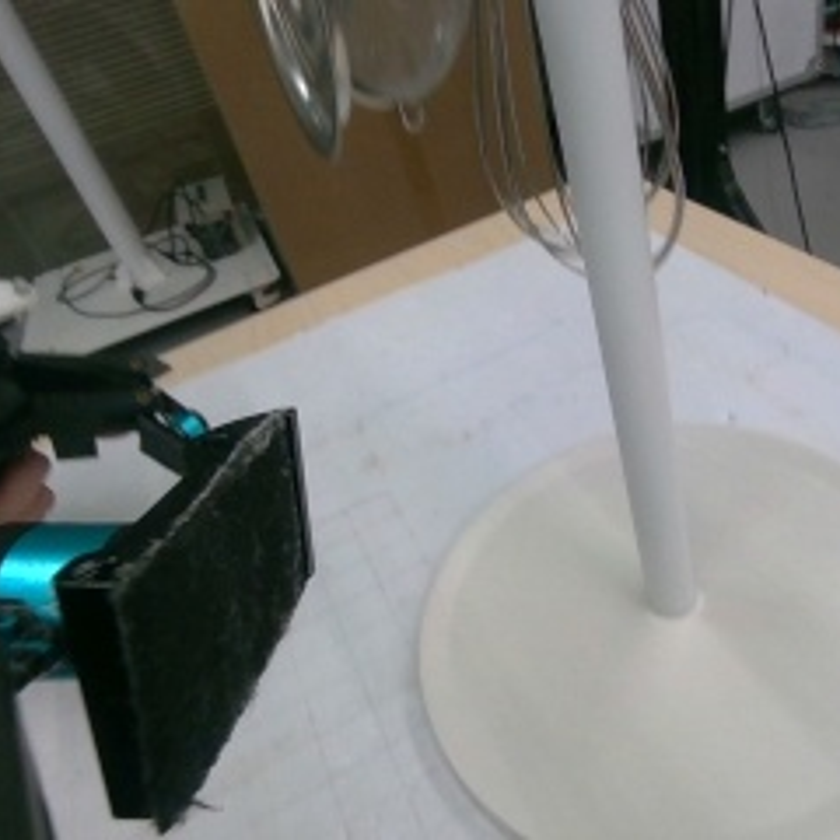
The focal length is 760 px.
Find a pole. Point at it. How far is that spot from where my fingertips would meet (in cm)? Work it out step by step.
Where the fingertips would meet: at (595, 476), depth ≈ 11.2 cm
Pole: at (617, 295), depth ≈ 21.0 cm
Forward = object depth - fingertip depth = 21.0 - 11.2 = 9.8 cm
Right of the fingertips ≈ 1.4 cm
Down from the fingertips ≈ -4.2 cm
Straight-line distance = sqrt(forward^2 + right^2 + down^2) = sqrt(9.8^2 + 1.4^2 + (-4.2)^2) = 10.8 cm
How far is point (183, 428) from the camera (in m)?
0.353
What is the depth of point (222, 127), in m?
2.268
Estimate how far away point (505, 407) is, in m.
0.439
